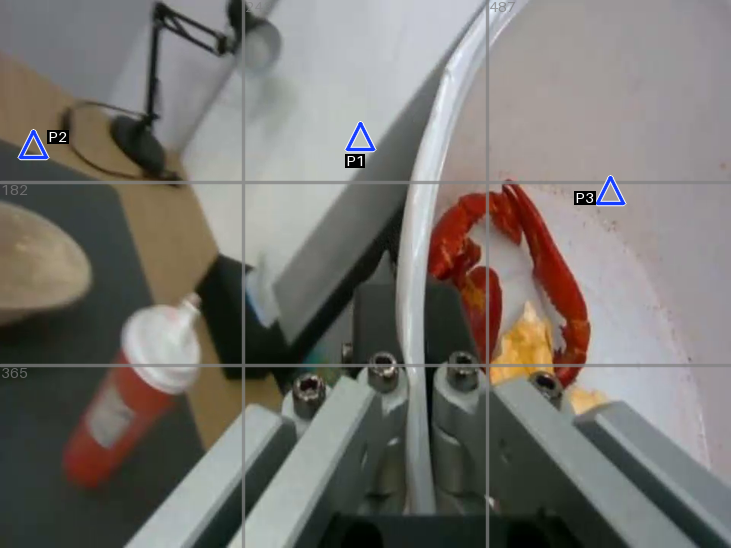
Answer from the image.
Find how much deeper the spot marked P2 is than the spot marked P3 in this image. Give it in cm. 51.1
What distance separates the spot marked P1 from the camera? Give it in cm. 90.6
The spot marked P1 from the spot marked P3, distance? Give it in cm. 74.4
